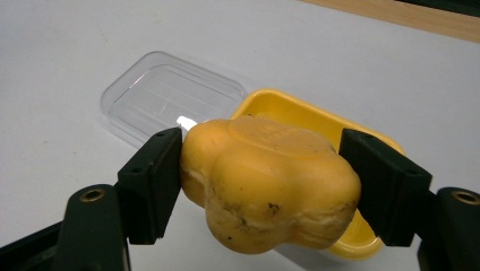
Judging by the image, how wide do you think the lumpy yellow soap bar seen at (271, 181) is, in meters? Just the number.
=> 0.059
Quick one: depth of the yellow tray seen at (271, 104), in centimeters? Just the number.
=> 21.4
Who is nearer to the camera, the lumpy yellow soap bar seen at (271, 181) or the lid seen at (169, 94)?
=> lumpy yellow soap bar
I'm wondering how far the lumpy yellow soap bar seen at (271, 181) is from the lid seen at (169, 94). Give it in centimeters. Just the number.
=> 21.9
